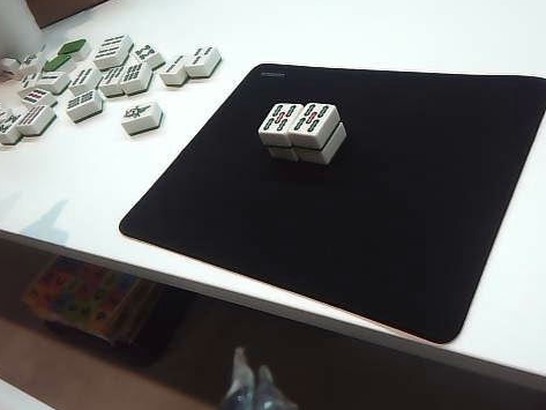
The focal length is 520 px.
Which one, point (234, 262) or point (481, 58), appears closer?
point (234, 262)

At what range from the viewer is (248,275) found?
0.46 metres

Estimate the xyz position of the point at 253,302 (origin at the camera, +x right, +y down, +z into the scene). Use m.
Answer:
(-0.016, 0.082, 0.451)

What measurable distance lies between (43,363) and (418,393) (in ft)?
3.51

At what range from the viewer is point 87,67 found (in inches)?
34.51

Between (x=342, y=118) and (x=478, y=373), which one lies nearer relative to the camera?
(x=478, y=373)

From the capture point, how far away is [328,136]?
0.50 metres

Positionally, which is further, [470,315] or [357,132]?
[357,132]

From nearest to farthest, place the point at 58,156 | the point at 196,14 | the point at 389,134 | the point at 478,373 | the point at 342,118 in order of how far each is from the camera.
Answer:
1. the point at 478,373
2. the point at 389,134
3. the point at 342,118
4. the point at 58,156
5. the point at 196,14

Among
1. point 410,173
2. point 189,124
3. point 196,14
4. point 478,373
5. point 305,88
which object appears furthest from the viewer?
point 196,14

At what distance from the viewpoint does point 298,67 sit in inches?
25.41

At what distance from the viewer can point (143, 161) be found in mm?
634

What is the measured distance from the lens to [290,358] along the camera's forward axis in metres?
1.30

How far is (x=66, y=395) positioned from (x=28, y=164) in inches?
37.91

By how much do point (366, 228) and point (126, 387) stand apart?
46.22 inches

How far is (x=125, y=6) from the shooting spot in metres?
1.02

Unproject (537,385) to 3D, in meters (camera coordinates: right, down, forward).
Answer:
(0.165, 0.112, 0.326)

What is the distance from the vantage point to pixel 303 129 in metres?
0.49

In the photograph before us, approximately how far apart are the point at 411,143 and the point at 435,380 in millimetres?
818

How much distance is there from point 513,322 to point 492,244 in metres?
0.06

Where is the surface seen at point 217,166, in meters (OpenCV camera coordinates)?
(-0.060, -0.041, 0.571)

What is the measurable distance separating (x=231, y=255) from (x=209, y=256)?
2.3 centimetres

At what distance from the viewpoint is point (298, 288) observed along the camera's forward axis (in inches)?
16.84
